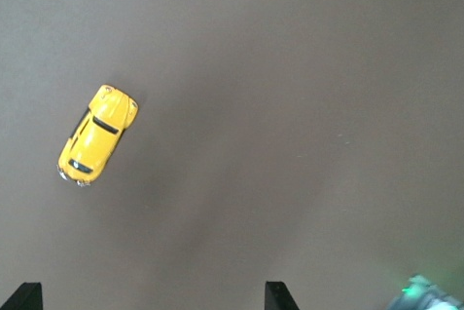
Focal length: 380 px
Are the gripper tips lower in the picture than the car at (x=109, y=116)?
Yes.

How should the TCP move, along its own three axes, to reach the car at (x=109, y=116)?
Left 6.1 cm, up 7.2 cm, forward 23.1 cm.

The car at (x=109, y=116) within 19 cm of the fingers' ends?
No.

